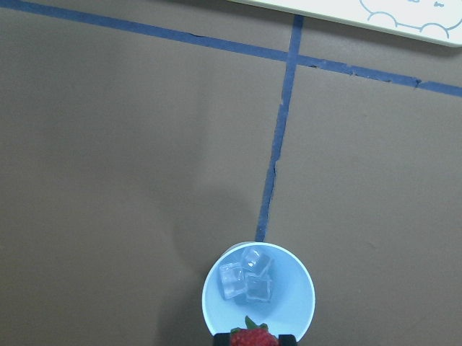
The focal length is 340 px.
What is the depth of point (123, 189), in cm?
31.0
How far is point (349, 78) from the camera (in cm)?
32.9
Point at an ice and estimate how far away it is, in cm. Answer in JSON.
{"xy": [232, 273], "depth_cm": 30.0}
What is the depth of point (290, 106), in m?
0.324
